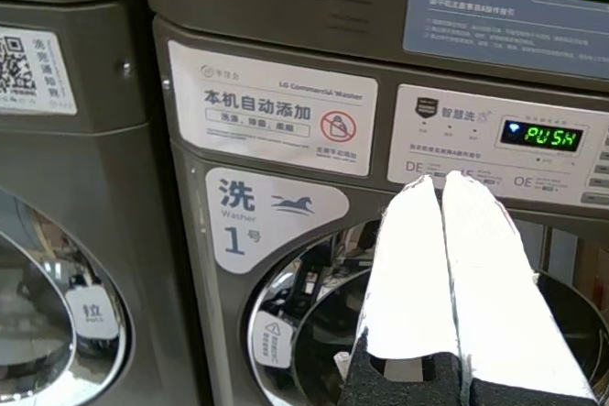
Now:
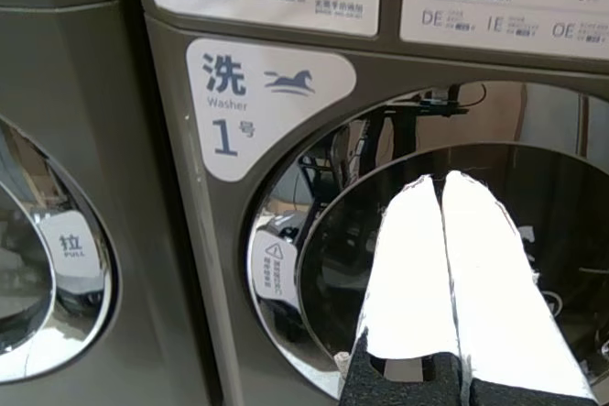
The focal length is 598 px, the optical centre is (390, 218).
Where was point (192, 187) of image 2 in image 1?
[204, 276]
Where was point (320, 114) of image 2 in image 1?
[318, 229]
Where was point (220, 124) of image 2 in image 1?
[231, 230]
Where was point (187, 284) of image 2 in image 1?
[192, 342]
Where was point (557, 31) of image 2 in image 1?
[517, 182]
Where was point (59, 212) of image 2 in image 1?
[84, 286]
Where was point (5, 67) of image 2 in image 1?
[48, 175]
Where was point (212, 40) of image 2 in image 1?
[228, 169]
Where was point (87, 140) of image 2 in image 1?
[113, 232]
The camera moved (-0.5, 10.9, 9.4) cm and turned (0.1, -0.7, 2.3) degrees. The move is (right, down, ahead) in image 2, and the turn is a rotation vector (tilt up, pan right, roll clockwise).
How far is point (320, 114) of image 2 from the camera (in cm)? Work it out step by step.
Match in image 1: (318, 229)
Lens distortion: small
With the camera's turn undone = (318, 229) rotated by (-0.1, 0.7, -2.3) degrees = (326, 233)
Disparity in y = 233 - 114 = 119 px
Pixels from centre = 233 - 218 = 15 px
Depth = (focal length * move down - pixels from centre * move ahead) / disparity = (598 * 10.9 - 15 * 9.4) / 119 = (6518.2 - 141) / 119 = 6377.2 / 119 = 53.6 cm
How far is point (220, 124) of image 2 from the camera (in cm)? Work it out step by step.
Match in image 1: (231, 230)
Lens distortion: small
With the camera's turn undone = (231, 230) rotated by (-0.1, 0.7, -2.3) degrees = (239, 237)
Disparity in y = 237 - 124 = 113 px
Pixels from centre = 237 - 218 = 19 px
Depth = (focal length * move down - pixels from centre * move ahead) / disparity = (598 * 10.9 - 19 * 9.4) / 113 = (6518.2 - 178.6) / 113 = 6339.6 / 113 = 56.1 cm
